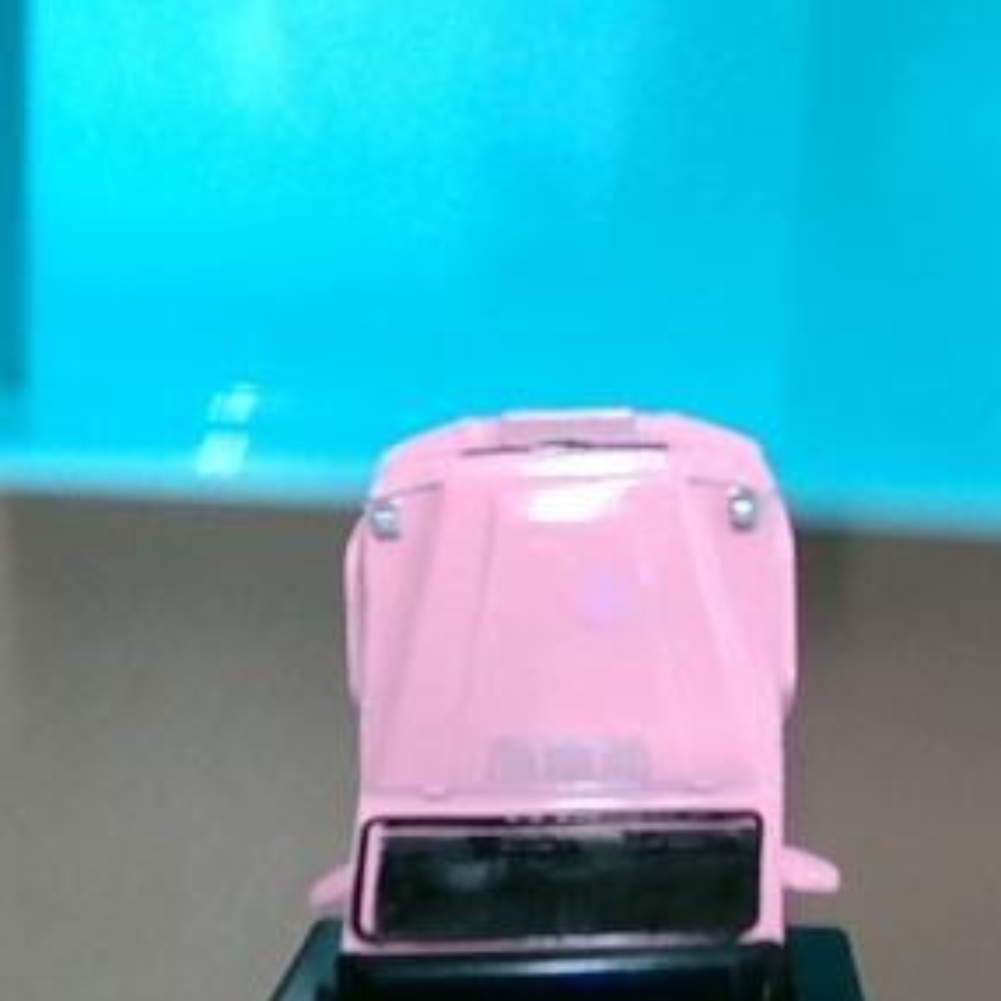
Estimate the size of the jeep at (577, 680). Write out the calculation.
True span ≈ 5.2 cm
Opposite edges: (352, 688), (792, 674)
Apparent span = sqrt((792 - 352)^2 + (688 - 674)^2) = 440 px
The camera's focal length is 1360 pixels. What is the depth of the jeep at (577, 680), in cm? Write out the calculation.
Depth = focal length * true span / apparent span = 1360 * 5.2 / 440 = 16.1 cm
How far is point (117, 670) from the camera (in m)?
0.324
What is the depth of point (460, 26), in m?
0.318
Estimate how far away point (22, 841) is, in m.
0.325
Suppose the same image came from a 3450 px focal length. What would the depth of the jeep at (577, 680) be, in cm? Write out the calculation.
Depth = focal length * true span / apparent span = 3450 * 5.2 / 440 = 40.8 cm
